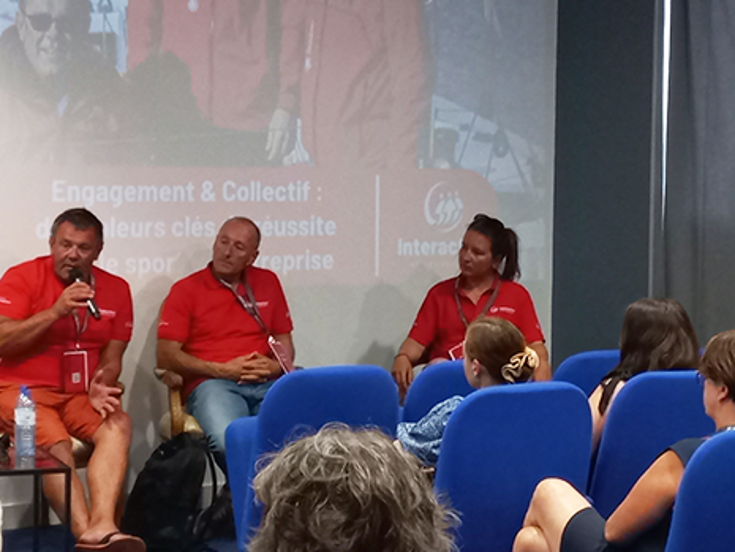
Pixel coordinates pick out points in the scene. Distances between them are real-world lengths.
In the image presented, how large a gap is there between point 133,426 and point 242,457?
178cm

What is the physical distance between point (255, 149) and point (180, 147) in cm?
38

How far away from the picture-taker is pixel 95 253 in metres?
4.87

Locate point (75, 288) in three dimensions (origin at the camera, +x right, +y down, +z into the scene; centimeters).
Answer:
(-114, 5, 459)

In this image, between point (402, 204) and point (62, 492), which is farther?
point (402, 204)

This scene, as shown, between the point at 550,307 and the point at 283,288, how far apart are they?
1.63 metres

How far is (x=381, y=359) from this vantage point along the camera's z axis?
20.1 ft

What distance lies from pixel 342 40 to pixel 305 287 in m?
1.26

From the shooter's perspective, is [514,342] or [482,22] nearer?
[514,342]

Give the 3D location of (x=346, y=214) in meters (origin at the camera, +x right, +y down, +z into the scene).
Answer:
(-0.10, -0.31, 5.97)

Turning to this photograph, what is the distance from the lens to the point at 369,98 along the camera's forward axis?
6014mm

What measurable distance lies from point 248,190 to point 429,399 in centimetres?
220

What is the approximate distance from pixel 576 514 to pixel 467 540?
1.18 feet

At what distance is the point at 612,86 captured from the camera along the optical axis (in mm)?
6170

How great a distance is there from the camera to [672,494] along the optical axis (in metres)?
2.55

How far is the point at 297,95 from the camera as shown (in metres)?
5.84

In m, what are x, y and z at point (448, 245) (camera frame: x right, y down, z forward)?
(0.43, -0.16, 6.25)

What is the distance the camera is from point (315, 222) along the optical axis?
589 centimetres

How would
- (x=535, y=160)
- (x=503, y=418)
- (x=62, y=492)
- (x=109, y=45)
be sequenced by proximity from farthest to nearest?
(x=535, y=160) → (x=109, y=45) → (x=62, y=492) → (x=503, y=418)

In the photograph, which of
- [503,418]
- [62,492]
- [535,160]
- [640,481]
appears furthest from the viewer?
[535,160]

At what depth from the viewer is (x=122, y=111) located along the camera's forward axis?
5420 mm

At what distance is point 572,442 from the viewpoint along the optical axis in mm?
3197

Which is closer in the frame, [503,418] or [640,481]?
[640,481]
